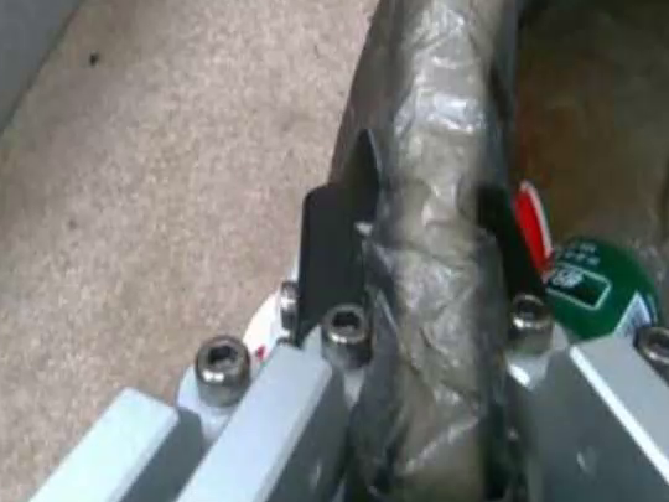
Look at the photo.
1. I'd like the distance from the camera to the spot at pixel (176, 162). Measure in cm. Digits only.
40.1
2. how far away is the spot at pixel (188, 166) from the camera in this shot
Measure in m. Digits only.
0.400
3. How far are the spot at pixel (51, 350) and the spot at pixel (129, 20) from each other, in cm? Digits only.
19.9
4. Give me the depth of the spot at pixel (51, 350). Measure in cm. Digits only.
35.0
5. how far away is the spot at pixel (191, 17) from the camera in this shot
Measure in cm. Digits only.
44.9
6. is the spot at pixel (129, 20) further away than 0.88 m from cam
nope
